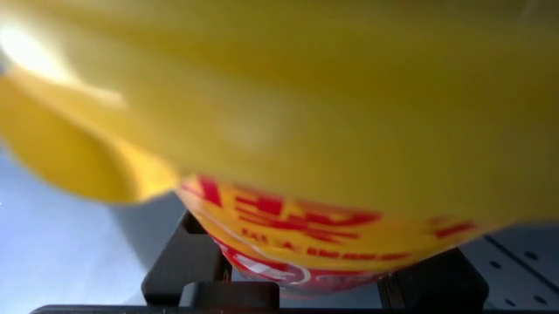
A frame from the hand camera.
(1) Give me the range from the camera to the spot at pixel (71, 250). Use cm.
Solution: 24.4 centimeters from the camera.
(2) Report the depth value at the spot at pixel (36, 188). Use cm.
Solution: It's 27.9 centimeters away.
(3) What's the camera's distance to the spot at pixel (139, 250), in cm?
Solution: It's roughly 24.0 centimeters from the lens.
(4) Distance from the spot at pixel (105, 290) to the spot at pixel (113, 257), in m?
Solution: It comes to 0.026 meters.
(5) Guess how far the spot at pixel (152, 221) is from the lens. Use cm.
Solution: 25.4 centimeters.
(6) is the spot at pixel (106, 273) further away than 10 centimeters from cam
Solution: Yes
